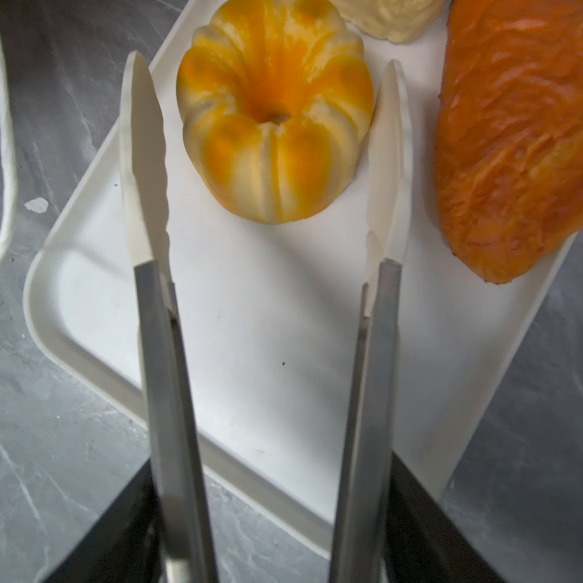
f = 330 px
[request] To line up with the gripper, should the fake bread croissant at pixel (564,97) travel right or left across the picture?
[reply] left
[request] Compared to the fake bread croissant at pixel (564,97), does the tray at pixel (266,282) lie to the left or the right in this wrist-camera image?
[reply] left
[request] Given the fake bread croissant at pixel (564,97), is the tray at pixel (266,282) down or up from it in the picture?
[reply] down
